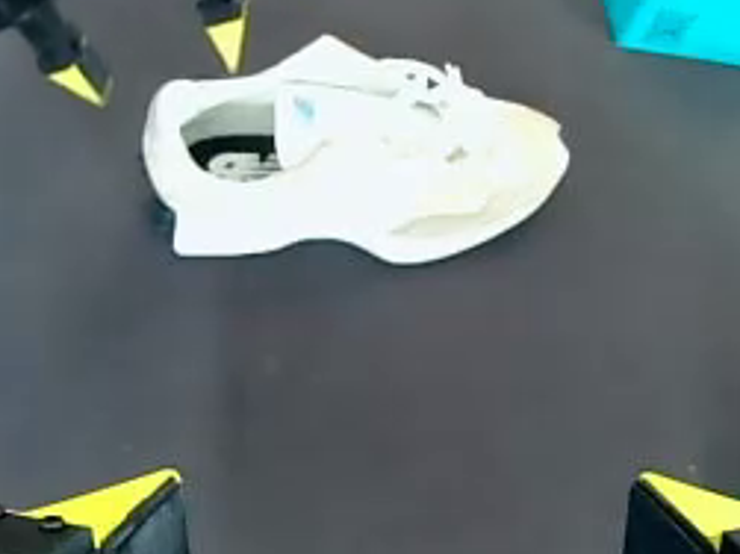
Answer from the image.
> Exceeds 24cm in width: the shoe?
No.
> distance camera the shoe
34.9cm.
